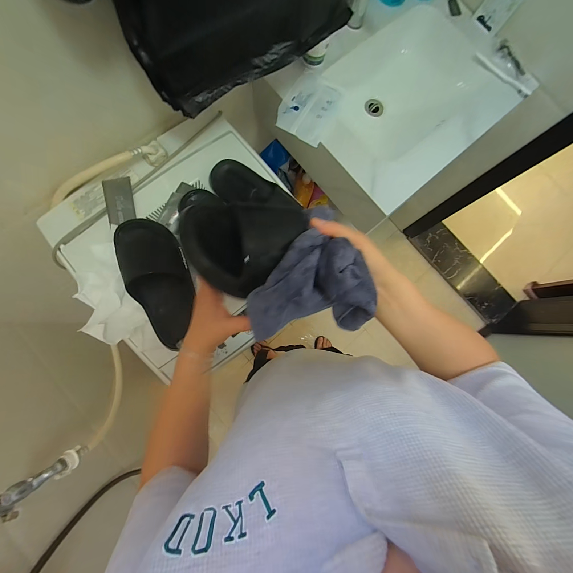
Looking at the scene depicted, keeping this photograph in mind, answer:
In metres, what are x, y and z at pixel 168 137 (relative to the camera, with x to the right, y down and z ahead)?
(-0.272, -0.343, 0.582)

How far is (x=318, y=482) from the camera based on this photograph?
0.192 m

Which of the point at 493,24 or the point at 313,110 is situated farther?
the point at 493,24

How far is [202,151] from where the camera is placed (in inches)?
23.00

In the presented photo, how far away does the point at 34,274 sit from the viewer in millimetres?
664

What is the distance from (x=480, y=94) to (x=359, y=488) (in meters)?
0.954

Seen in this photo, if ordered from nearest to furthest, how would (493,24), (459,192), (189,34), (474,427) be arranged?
(474,427) → (189,34) → (493,24) → (459,192)

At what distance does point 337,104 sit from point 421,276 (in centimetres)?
123.5

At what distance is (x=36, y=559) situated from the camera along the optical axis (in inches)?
17.89

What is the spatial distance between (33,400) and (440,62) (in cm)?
149.1

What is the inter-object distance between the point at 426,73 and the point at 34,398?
4.770 ft

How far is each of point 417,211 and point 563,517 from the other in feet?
4.675

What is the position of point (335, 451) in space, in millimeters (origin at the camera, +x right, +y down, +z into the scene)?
(40, 136, 209)

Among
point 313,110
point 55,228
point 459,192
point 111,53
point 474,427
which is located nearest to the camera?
point 474,427

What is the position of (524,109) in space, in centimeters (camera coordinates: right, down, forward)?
(77.1, -57.4, 82.0)

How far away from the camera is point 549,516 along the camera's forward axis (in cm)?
15.6

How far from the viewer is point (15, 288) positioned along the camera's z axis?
2.091 feet

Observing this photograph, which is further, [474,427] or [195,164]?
[195,164]

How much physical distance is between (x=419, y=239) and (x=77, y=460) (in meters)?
1.753

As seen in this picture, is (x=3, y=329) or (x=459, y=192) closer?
(x=3, y=329)

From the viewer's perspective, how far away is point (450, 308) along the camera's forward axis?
5.051ft

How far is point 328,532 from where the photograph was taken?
16.7cm

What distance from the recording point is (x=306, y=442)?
0.217 meters
